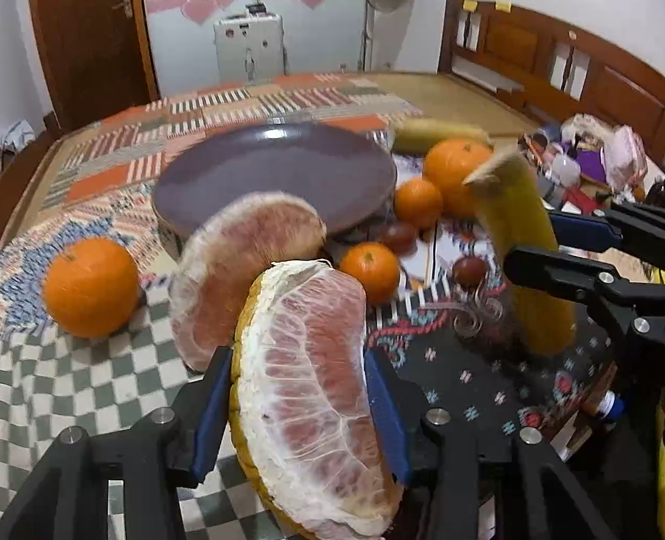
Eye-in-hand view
**Question:** What is the true 3D distance from the surface at (303, 341) to the surface at (359, 472)? Answer in cm. Roughly is fine.
**Answer:** 5

**Question:** Estimate the distance that separates the surface at (118, 45) and the surface at (360, 475). Answer in cm. Roughly is fine.
**Answer:** 282

**Question:** How far back from the lens is the surface at (360, 475)? Answer in cm. Roughly is fine.
**Answer:** 9

